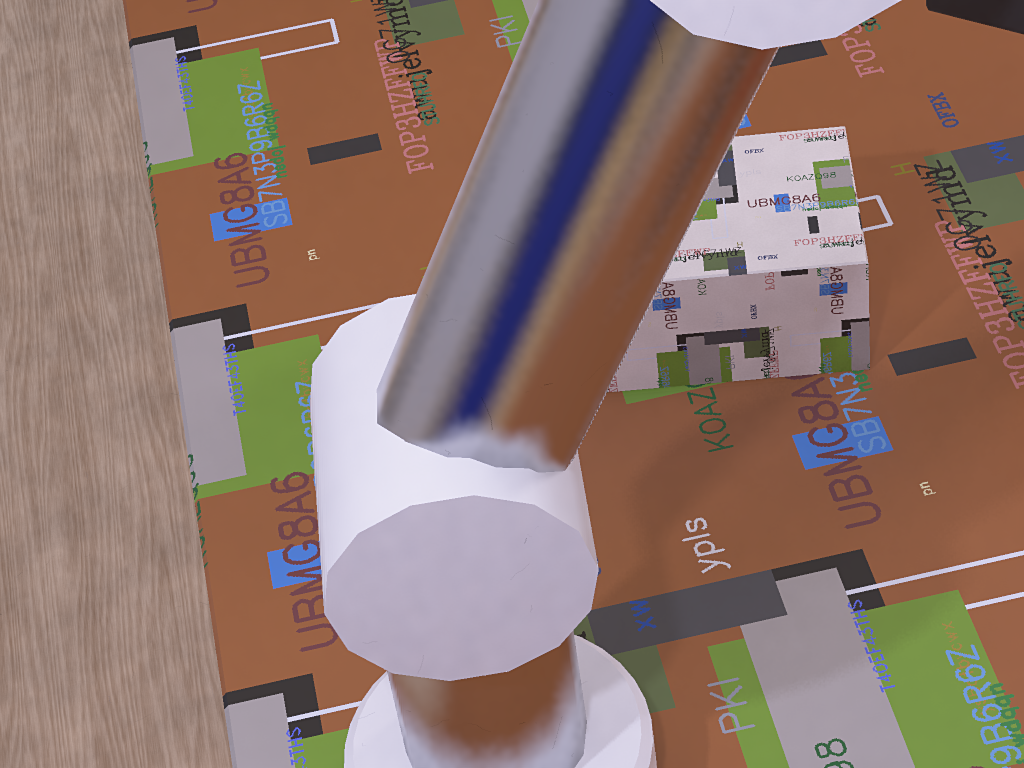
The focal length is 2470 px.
Judging by eye, pixel (783,143) is 1093 mm from the camera.
Comparing pixel (5,259) and pixel (711,111), the smaller distance from the camera belongs to pixel (711,111).
Pixel (401,535) sits 763 mm from the camera.
Between pixel (502,519) and pixel (857,265), the greater distance from the camera belongs to pixel (857,265).
Measured from the camera, pixel (739,283) is 1040 mm away.
